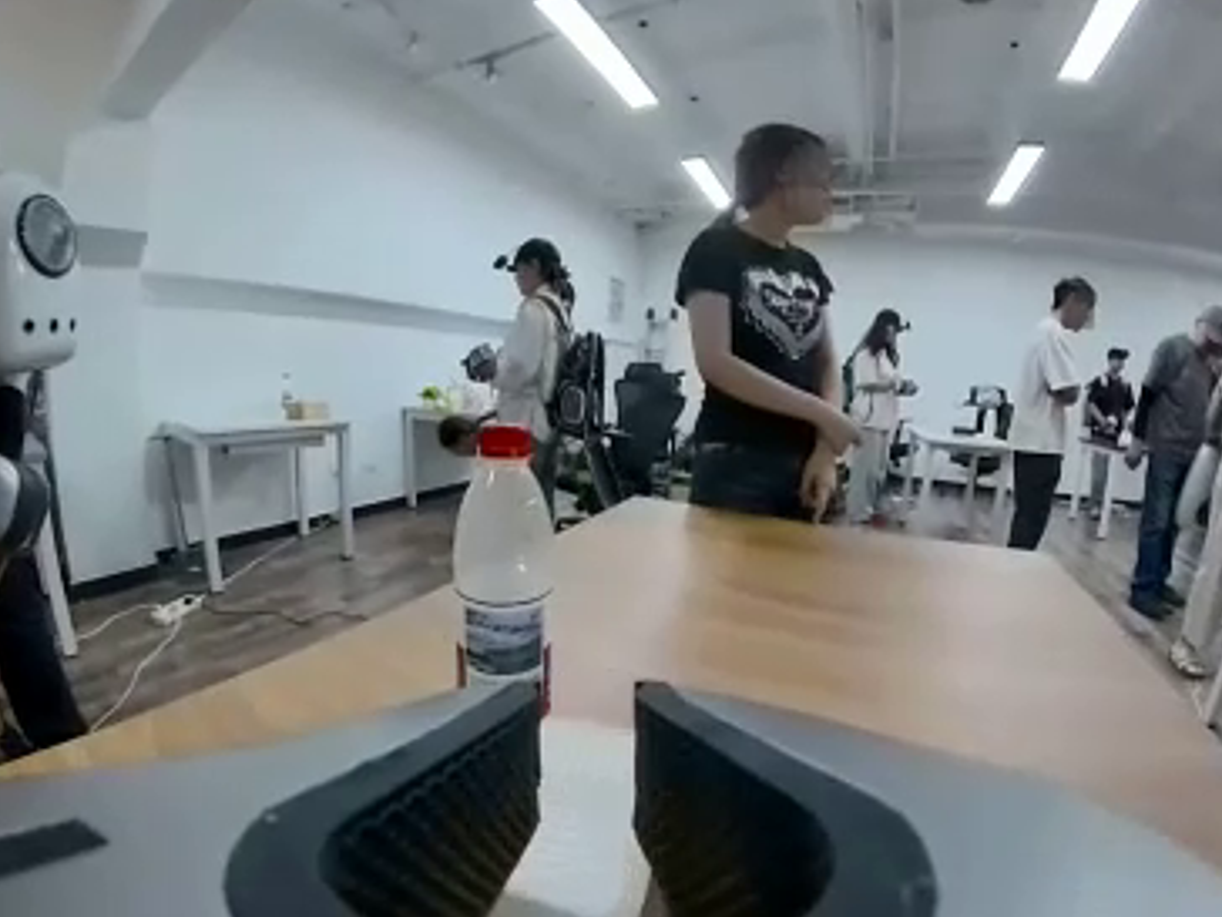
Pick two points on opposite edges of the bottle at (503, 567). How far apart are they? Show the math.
True size ≈ 5.6 cm
Edges: (454, 566), (548, 568)
Size in the image = √((548 - 454)² + (568 - 566)²) = 94 px
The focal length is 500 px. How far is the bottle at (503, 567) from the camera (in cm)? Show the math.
Depth = focal length × true size / size in the image = 500 × 5.6 / 94 = 29.8 cm
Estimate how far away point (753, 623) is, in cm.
50.6
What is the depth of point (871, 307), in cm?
465.6
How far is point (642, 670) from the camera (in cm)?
42.3
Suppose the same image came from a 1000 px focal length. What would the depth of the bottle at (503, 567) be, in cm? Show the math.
Depth = focal length × true size / size in the image = 1000 × 5.6 / 94 = 59.6 cm
